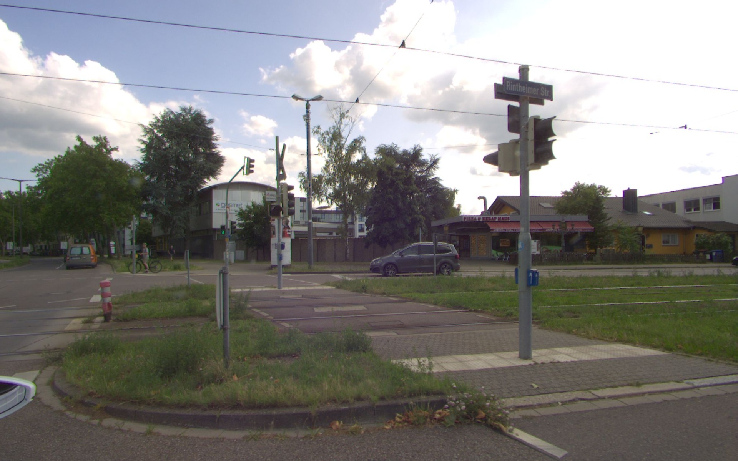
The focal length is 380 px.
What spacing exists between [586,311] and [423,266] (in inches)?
444

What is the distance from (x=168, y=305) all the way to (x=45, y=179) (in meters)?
62.6

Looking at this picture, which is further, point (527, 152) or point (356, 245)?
point (356, 245)

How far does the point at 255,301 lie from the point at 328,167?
82.5 feet

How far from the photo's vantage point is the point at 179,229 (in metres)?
44.1

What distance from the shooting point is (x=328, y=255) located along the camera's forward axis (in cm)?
3802

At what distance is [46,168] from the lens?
55374 mm

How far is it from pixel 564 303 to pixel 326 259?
29.7 m

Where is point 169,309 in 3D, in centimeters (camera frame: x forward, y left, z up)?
(838, 444, -155)

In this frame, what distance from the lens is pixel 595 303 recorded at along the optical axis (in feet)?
32.6

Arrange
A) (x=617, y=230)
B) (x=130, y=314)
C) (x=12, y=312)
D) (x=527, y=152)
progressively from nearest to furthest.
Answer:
(x=527, y=152), (x=130, y=314), (x=12, y=312), (x=617, y=230)

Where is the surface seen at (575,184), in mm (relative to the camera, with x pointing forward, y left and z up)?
(36310, -19859, 4935)

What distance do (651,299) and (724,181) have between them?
49.7m

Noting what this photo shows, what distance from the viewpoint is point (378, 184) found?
30.9 metres

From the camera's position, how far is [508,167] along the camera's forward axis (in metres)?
5.04

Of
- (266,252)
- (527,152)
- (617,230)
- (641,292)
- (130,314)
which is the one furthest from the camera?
(266,252)

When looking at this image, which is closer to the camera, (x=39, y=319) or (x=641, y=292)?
(x=39, y=319)

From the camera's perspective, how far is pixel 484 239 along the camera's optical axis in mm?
35354

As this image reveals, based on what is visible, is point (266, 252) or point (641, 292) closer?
point (641, 292)

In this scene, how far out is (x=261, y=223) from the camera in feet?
121

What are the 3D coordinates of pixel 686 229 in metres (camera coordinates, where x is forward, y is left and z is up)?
(39.58, -33.29, 0.86)

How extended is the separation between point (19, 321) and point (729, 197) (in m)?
62.3

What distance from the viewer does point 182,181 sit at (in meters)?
43.1
